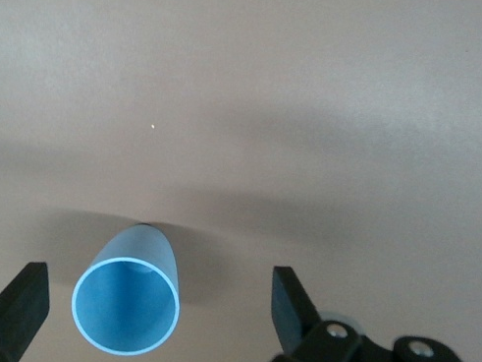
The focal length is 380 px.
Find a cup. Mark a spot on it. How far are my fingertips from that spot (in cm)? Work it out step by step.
Where the fingertips would meet: at (160, 287), depth: about 16.4 cm
Cup: at (127, 300), depth: about 34.4 cm
Forward = object depth - fingertip depth = 34.4 - 16.4 = 18.0 cm
Right of the fingertips: about -4.2 cm
Down from the fingertips: about 8.1 cm
Total distance = sqrt(forward^2 + right^2 + down^2) = sqrt(18.0^2 + (-4.2)^2 + 8.1^2) = 20.2 cm
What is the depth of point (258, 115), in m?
0.361
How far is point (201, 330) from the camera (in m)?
0.391
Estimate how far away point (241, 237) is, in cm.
37.7
